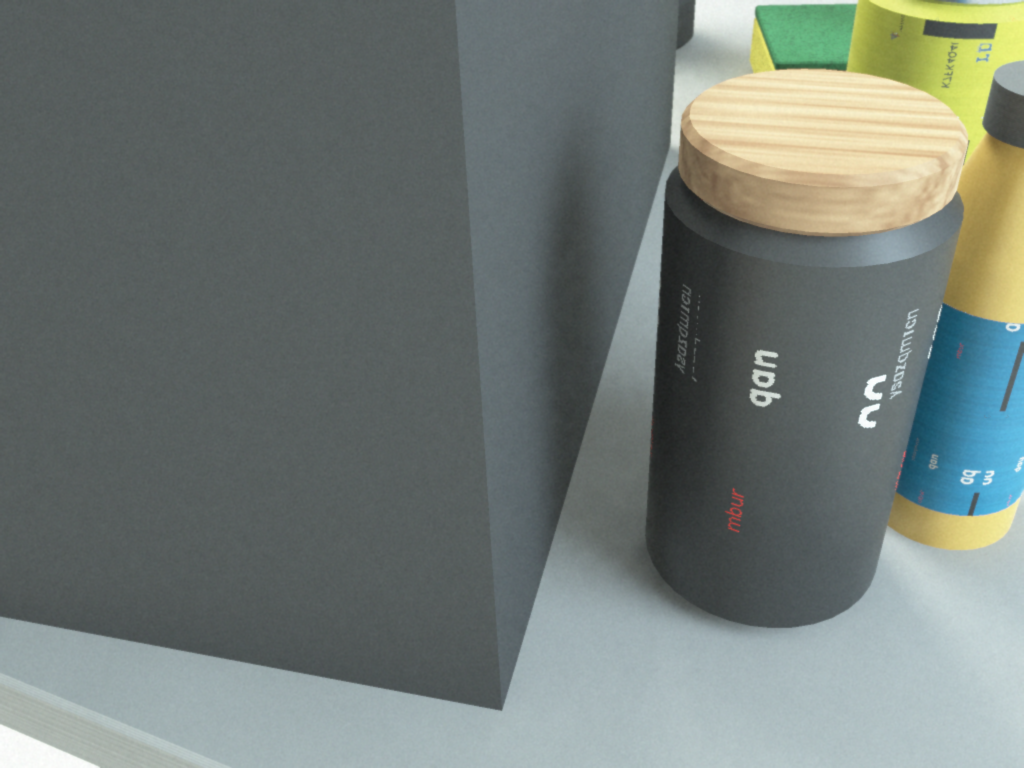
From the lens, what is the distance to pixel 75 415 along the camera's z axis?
26.3cm

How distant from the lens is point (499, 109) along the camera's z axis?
214mm

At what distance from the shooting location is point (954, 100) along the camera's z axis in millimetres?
466

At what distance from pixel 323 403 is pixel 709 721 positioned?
0.457 feet

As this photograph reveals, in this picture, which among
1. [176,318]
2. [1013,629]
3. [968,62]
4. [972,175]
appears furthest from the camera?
[968,62]

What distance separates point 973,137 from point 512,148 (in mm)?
328

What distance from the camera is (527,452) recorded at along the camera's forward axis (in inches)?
11.24

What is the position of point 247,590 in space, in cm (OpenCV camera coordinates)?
(-7.2, 5.6, 28.9)

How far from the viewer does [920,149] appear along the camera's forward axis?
234 mm

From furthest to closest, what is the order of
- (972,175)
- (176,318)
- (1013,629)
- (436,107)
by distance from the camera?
(1013,629) → (972,175) → (176,318) → (436,107)

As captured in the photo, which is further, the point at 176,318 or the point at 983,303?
the point at 983,303

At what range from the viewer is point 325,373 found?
0.234 m

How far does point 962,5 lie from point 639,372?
212 mm

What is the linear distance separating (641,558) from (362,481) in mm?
120

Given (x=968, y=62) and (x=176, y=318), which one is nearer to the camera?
(x=176, y=318)

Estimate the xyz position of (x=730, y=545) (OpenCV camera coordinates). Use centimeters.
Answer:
(6.0, 4.5, 29.1)

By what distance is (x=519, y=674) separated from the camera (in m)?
0.303

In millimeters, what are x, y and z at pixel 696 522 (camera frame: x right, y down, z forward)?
(52, 39, 295)

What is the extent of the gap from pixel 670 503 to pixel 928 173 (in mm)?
118

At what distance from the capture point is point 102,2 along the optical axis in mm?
193

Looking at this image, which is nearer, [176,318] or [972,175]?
[176,318]

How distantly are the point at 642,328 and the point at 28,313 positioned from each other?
10.16 inches

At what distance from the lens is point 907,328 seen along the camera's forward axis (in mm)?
250
